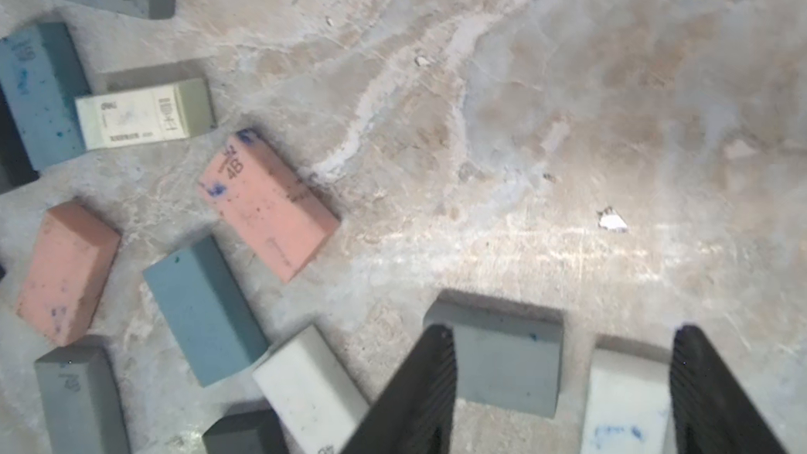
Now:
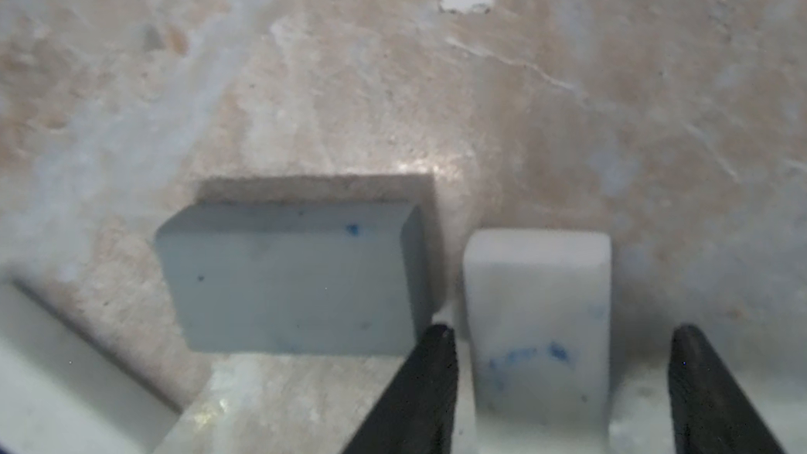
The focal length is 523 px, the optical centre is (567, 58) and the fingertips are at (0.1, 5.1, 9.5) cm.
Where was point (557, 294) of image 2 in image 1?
[640, 397]
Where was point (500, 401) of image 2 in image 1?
out of view
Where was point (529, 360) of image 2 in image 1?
[618, 433]
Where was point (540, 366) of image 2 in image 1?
[624, 439]
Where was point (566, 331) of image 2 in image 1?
[642, 420]
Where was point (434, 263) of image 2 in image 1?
[566, 363]
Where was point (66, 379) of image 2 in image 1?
[338, 391]
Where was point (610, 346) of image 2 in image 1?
[664, 435]
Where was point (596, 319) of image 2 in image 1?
[660, 416]
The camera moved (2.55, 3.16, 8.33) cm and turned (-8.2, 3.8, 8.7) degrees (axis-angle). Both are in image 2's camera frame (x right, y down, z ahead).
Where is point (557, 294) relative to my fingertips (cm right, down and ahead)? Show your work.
Same point in image 1: (640, 397)
Lens distortion: small
With the camera's turn undone = (640, 397) rotated by (8.2, -3.8, -8.7) degrees = (642, 286)
Disparity in x = 642 - 557 = 85 px
Pixels from centre = 642 - 567 = 75 px
Depth = (focal length × move right - pixels from centre × move ahead) / disparity = (523 × 2.55 - 75 × 8.33) / 85 = (1333.65 - 624.75) / 85 = 708.9 / 85 = 8.3 cm
Right of the camera ≈ -0.1 cm
Down from the camera ≈ 3.5 cm
Offset = (right, down, depth) - fingertips = (-0.1, 3.5, 8.3) - (0.1, 5.1, 9.5) = (-0.2, -1.6, -1.2) cm
Between the fingers? no
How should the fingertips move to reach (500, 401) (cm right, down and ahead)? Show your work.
Same point in image 1: out of view, so can't triangulate
Depth by eye ≈ 9.5 cm
Right of the camera ≈ -1.2 cm
Down from the camera ≈ 5.8 cm
Offset = (right, down, depth) - fingertips = (-1.2, 5.8, 9.5) - (0.1, 5.1, 9.5) = (-1.3, 0.7, 0.0) cm
Between the fingers? yes
